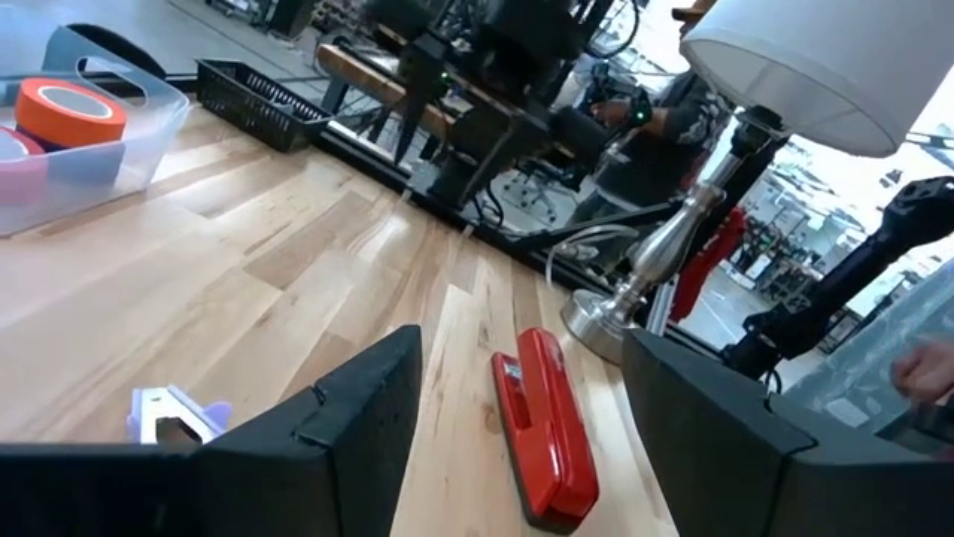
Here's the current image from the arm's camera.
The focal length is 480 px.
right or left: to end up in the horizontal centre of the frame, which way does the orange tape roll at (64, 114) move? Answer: Right.
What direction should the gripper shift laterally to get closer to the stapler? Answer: Right.
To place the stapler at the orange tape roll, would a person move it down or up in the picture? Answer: Up.
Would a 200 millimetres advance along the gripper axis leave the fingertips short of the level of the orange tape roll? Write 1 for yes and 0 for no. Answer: 1
